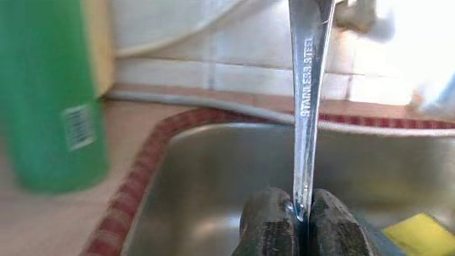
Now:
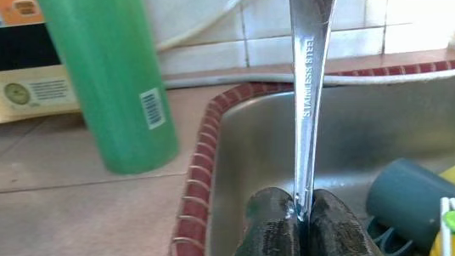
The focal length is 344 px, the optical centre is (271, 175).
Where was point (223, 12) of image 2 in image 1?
[193, 31]
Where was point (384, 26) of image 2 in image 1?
[350, 75]
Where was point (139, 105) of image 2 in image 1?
[62, 122]
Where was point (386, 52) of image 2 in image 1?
[350, 99]
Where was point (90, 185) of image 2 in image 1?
out of view
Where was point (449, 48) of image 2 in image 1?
[408, 107]
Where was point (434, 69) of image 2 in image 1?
[392, 125]
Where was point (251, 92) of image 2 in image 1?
[208, 118]
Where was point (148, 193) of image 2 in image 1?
[55, 220]
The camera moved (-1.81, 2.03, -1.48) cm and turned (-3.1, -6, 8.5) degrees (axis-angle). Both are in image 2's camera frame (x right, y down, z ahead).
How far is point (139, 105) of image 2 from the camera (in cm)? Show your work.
Same point in image 1: (62, 122)
Lens distortion: small
With the camera's turn undone = (62, 122) rotated by (3.1, 6, -8.5) degrees = (101, 134)
Disparity in x = 101 - 139 = -38 px
Pixels from centre = 101 - 271 = -170 px
Depth = (focal length · move right - pixels from centre · move ahead) / disparity = (344 · (-1.81) - (-170) · (-1.48)) / (-38) = (-622.64 - 251.6) / (-38) = -874.24 / (-38) = 23.0 cm
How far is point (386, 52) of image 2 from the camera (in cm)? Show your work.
Same point in image 1: (350, 99)
Lens distortion: small
With the camera's turn undone = (350, 99) rotated by (3.1, 6, -8.5) degrees = (376, 63)
Disparity in y = 63 - 52 = 11 px
Pixels from centre = 63 - 175 = -112 px
Depth = (focal length · move down - pixels from centre · move ahead) / disparity = (344 · 2.03 - (-112) · (-1.48)) / 11 = (698.32 - 165.76) / 11 = 532.56 / 11 = 48.4 cm
